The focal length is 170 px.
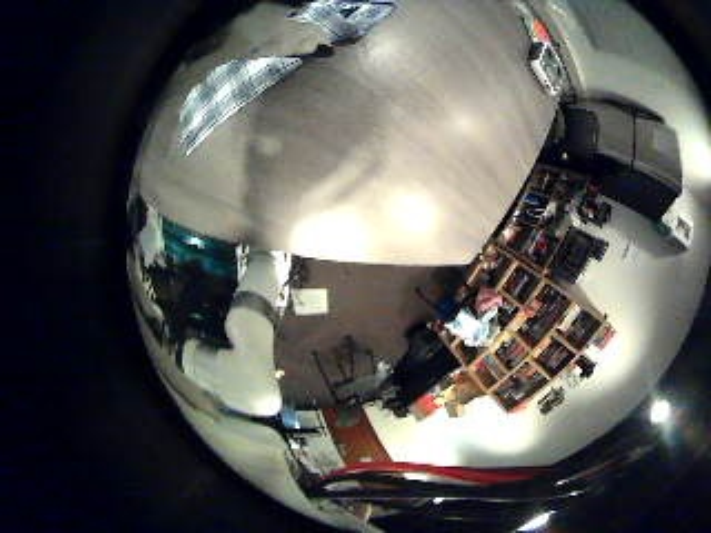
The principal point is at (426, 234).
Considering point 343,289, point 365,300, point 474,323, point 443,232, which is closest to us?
point 443,232

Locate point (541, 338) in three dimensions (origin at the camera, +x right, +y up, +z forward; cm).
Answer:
(127.8, -116.1, 143.1)

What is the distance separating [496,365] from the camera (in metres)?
1.684

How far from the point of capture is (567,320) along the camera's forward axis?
1.180 meters

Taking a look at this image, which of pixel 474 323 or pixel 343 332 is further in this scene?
pixel 343 332

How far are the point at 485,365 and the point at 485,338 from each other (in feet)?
3.375

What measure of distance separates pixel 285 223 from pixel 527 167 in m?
0.687

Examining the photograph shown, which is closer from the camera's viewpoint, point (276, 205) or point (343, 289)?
point (276, 205)

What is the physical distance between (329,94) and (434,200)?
0.284 metres

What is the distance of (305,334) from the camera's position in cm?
121.6

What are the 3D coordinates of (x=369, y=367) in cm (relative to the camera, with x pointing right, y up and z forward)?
(-84.7, -199.3, 200.4)

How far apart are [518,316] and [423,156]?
1.918 meters

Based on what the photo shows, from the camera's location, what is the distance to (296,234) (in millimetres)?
246

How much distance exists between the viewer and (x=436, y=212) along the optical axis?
1.263 feet

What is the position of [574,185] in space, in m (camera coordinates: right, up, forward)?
(1.833, 0.611, 1.582)

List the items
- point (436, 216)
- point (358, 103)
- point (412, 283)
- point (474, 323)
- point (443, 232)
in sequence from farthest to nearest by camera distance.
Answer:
point (412, 283)
point (474, 323)
point (443, 232)
point (436, 216)
point (358, 103)

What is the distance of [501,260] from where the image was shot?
200.8 centimetres

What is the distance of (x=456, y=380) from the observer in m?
1.699

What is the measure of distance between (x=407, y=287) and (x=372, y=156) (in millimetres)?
1507

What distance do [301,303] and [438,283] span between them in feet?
4.514

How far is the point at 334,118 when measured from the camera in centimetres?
20.1

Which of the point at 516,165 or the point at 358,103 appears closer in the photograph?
the point at 358,103

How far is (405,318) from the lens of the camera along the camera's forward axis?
1.841 metres
